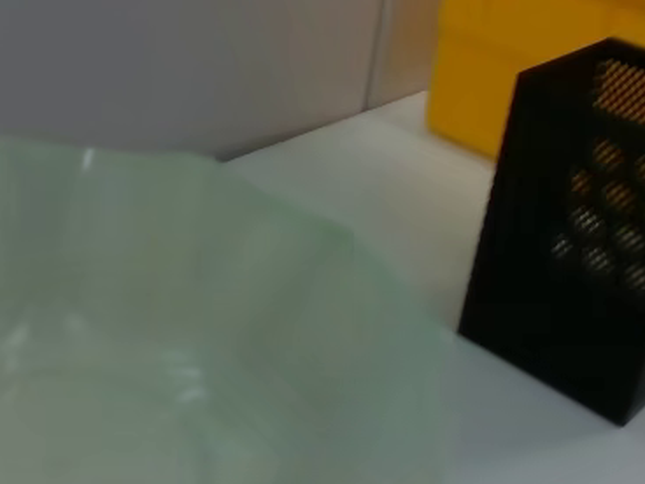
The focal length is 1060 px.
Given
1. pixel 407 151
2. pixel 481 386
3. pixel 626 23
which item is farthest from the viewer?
pixel 407 151

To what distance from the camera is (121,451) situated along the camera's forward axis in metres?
0.335

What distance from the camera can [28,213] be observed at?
14.70 inches

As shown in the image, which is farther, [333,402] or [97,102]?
[97,102]

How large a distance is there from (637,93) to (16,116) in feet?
0.772

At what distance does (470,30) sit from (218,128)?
0.137 meters

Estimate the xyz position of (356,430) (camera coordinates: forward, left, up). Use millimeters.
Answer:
(318, -10, -56)

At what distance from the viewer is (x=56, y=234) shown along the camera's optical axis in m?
0.377

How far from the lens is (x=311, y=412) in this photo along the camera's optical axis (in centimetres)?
34.4

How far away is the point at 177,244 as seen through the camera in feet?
1.244

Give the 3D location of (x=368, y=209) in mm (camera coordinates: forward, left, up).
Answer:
(492, -21, 15)

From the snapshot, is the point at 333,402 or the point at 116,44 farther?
the point at 116,44

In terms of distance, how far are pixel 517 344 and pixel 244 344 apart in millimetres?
103

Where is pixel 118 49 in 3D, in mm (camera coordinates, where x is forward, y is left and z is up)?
(428, 82, 78)

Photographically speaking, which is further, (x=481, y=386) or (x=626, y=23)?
(x=626, y=23)

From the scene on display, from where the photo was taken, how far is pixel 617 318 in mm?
365

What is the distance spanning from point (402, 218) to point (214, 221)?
0.133m

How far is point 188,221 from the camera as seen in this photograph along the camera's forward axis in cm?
37.9

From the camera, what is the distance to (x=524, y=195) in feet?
1.226

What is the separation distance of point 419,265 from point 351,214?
4.6 centimetres

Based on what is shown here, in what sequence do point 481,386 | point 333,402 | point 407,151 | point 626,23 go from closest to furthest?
point 333,402, point 481,386, point 626,23, point 407,151

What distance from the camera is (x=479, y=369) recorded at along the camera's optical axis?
39.8 centimetres

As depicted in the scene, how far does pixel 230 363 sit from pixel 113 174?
0.080m
